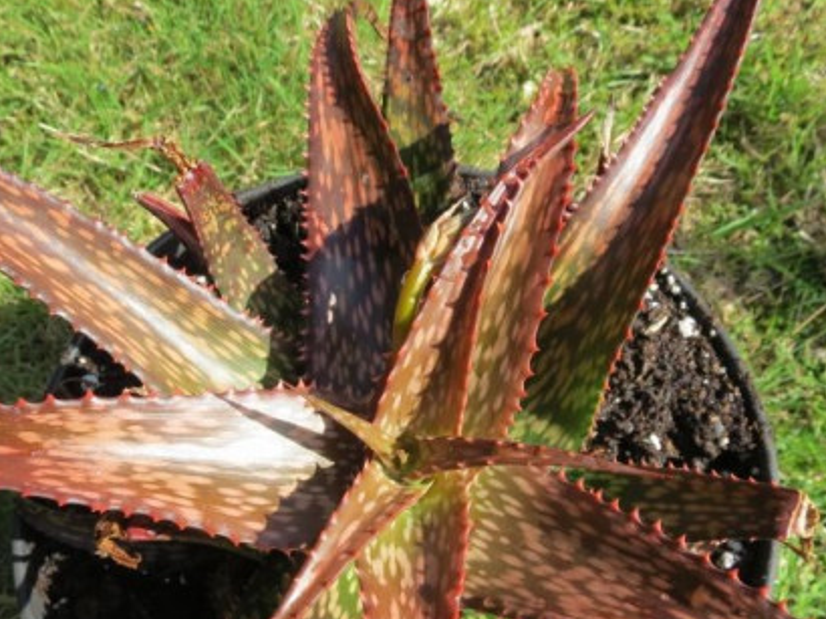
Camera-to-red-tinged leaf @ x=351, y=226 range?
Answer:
18.4 in
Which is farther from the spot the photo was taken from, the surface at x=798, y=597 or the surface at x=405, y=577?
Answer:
the surface at x=798, y=597
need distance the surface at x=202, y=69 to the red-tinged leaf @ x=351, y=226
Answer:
11.5 in
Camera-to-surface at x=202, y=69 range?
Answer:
28.8 in
